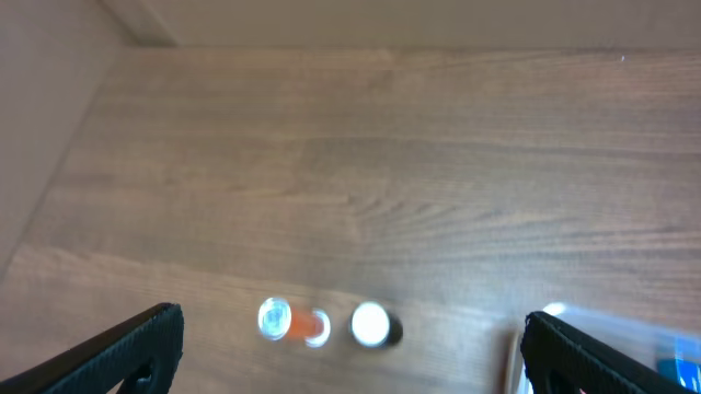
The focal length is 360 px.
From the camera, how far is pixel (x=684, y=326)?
34.9cm.
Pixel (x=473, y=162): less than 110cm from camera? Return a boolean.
True
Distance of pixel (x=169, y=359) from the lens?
8.9cm.
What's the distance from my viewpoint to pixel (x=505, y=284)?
38.9cm.
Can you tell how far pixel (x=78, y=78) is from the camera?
57.1cm.
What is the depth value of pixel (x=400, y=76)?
52.0cm.
